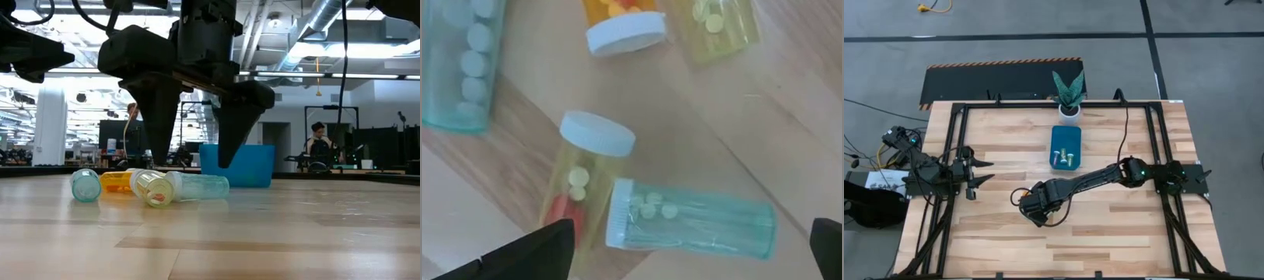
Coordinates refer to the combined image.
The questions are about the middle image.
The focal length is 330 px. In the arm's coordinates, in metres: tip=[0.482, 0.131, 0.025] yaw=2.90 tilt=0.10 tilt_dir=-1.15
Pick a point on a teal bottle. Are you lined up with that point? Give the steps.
Teal bottle: at (691, 222)
Going straight down, the gripper lands at: (692, 207)
Error right in the picture ≈ 0.000 m
Error up in the picture ≈ -0.005 m
Picture right, in the arm's axes = (cos(yaw), sin(yaw)) = (cos(2.90), sin(2.90)) = (-0.971, 0.239)
Picture up, in the arm's axes = (-sin(yaw), cos(yaw)) = (-0.239, -0.971)
Move = error right × picture right + error up × picture up = 0.000 × (-0.971, 0.239) + (-0.005) × (-0.239, -0.971) = (0.001, 0.005) m
Goal = tip + move = (0.482, 0.131) + (0.001, 0.005) = (0.483, 0.136) m
Length of the move = √(0.001² + 0.005²) = 0.005 m
Lined up (within 0.02 m)? 0.005 < 0.02, so yes
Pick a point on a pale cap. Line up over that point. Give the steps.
Pale cap: at (598, 134)
Going straight down, the gripper lands at: (692, 207)
Error right in the picture ≈ -0.032 m
Error up in the picture ≈ 0.030 m
Picture right, in the arm's axes = (cos(yaw), sin(yaw)) = (cos(2.90), sin(2.90)) = (-0.971, 0.239)
Picture up, in the arm's axes = (-sin(yaw), cos(yaw)) = (-0.239, -0.971)
Move = error right × picture right + error up × picture up = -0.032 × (-0.971, 0.239) + 0.030 × (-0.239, -0.971) = (0.024, -0.037) m
Goal = tip + move = (0.482, 0.131) + (0.024, -0.037) = (0.506, 0.094) m
Length of the move = √(0.024² + (-0.037)²) = 0.044 m
Lined up before moving (within 0.02 m)? 0.044 ≥ 0.02, so no
